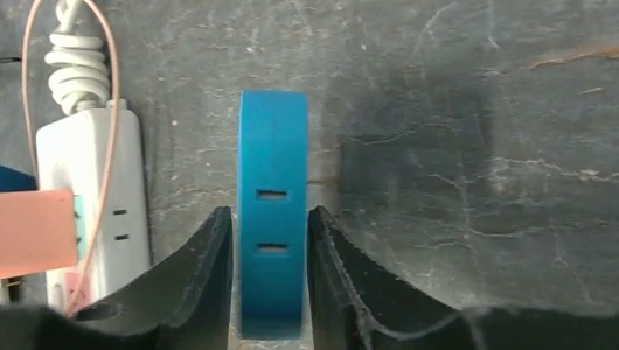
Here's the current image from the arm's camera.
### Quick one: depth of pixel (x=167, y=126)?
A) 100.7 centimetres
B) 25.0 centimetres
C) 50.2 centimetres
B

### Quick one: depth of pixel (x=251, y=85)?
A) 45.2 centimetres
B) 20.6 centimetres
B

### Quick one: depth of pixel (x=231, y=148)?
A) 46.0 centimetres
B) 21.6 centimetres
B

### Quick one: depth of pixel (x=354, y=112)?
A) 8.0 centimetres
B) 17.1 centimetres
B

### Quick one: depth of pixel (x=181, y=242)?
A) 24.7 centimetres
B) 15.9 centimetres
A

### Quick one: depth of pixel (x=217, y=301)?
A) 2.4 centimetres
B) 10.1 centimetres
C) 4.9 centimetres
B

